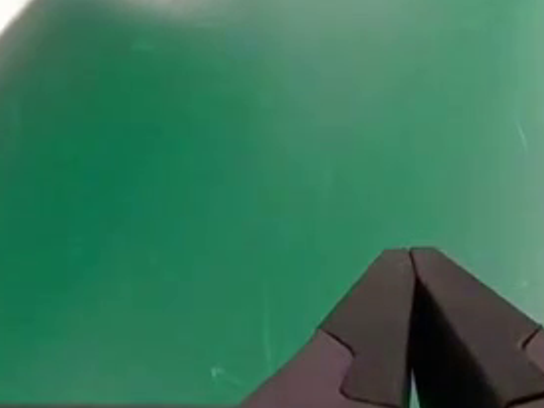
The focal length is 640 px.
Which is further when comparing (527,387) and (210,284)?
(210,284)

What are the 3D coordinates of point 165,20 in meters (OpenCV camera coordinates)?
(-0.049, -0.086, 0.304)

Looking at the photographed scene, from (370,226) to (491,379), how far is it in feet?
0.487

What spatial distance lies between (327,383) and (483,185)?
15.7 centimetres

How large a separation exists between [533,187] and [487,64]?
5.8cm

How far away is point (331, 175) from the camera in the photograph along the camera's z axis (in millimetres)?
226

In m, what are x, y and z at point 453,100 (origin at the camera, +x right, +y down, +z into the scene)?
(0.067, -0.038, 0.227)

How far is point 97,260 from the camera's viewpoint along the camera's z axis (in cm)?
23.8

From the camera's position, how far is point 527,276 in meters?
0.184

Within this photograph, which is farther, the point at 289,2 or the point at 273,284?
the point at 289,2

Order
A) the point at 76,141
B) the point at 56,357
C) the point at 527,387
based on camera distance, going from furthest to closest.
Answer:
the point at 76,141 → the point at 56,357 → the point at 527,387

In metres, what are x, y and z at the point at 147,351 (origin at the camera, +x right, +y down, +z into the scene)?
(-0.038, 0.046, 0.212)

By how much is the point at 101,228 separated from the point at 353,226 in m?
0.095

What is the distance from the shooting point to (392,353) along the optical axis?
68mm

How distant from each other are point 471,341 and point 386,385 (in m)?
0.014

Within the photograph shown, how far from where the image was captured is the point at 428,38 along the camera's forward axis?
0.813 ft

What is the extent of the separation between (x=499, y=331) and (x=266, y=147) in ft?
0.581

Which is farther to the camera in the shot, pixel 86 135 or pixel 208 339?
pixel 86 135

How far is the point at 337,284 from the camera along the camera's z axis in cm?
20.3

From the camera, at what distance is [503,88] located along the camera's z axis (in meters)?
0.223

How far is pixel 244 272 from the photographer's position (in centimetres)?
21.6

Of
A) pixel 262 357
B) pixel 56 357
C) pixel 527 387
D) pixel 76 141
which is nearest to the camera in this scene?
pixel 527 387

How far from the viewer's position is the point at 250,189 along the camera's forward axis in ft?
0.768
